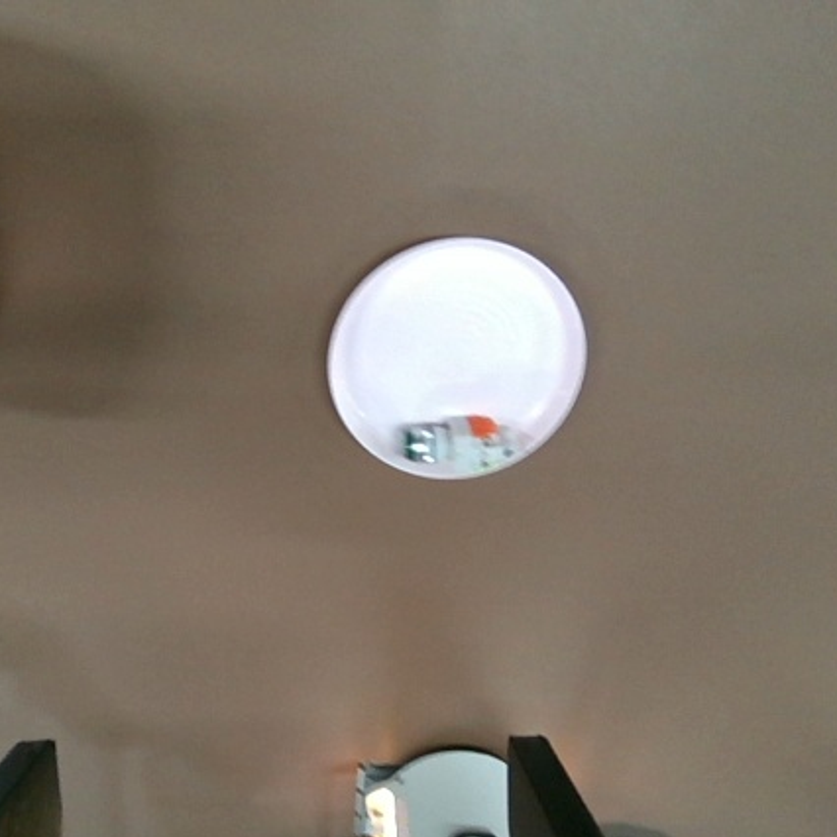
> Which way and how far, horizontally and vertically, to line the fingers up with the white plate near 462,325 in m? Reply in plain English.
Move 0.107 m right and 0.122 m up to align with the white plate near 462,325.
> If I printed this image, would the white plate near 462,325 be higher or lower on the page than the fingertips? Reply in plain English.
In the image, the white plate near 462,325 appears higher than the fingertips.
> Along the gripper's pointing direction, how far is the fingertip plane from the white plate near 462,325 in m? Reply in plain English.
The white plate near 462,325 is 0.402 m ahead.
